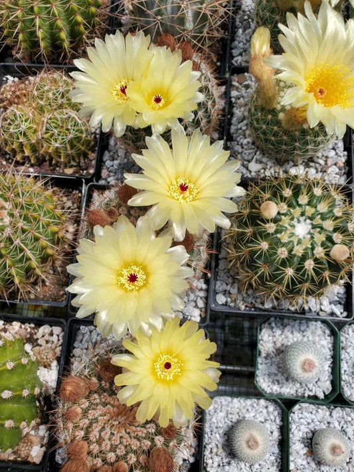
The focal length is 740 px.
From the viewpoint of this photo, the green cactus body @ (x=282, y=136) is 54.8 cm away.
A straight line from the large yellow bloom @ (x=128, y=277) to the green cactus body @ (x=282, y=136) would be 16.7 cm long.
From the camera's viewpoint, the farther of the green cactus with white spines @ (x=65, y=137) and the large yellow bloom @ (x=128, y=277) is the green cactus with white spines.
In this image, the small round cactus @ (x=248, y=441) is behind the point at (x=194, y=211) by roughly 7.9 cm.
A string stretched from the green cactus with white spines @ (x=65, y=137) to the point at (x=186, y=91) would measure 13.5 cm.
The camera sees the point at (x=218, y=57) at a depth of 64.5 cm.
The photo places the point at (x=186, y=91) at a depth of 49.1 cm.
